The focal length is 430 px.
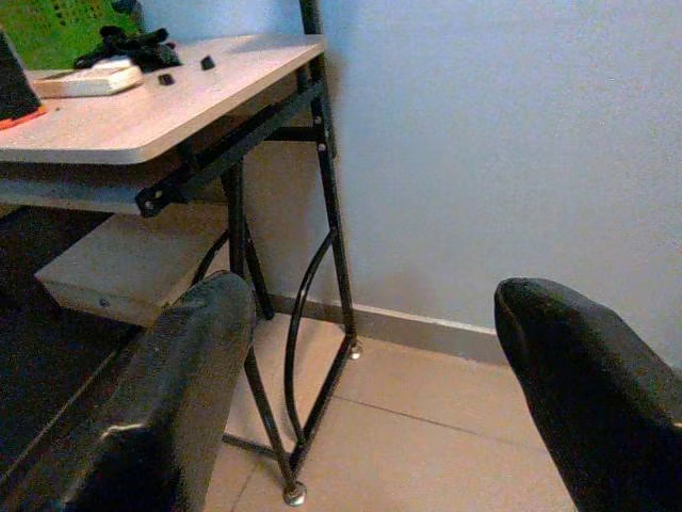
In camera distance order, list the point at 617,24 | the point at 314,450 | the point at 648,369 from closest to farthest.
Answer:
the point at 648,369 → the point at 617,24 → the point at 314,450

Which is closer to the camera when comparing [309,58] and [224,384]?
[224,384]

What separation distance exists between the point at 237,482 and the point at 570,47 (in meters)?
0.960

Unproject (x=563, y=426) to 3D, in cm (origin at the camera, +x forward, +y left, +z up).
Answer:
(7.5, -3.9, -3.0)

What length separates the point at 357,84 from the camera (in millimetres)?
719

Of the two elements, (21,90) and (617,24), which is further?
(617,24)

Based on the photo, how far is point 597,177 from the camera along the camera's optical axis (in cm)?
66.1

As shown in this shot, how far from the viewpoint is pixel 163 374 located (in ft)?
0.204

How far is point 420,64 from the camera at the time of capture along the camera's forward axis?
663mm

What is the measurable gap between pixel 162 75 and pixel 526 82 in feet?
1.632

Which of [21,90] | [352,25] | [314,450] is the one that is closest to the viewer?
[21,90]

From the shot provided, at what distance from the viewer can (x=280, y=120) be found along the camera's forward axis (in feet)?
1.971

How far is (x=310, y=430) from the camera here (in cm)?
88.8

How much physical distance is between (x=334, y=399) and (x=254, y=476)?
0.753 ft

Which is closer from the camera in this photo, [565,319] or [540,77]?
[565,319]

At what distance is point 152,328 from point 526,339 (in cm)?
7.1

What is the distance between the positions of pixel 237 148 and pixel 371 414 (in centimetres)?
67.7

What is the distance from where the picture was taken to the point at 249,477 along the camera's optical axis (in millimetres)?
889

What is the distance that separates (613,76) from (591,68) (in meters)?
0.029

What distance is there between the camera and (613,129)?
61.6cm

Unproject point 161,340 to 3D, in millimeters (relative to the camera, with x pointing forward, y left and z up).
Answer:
(68, 28, -14)

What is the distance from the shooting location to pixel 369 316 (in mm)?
1053

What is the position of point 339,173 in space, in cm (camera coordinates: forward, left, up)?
(83.4, 0.2, 15.3)
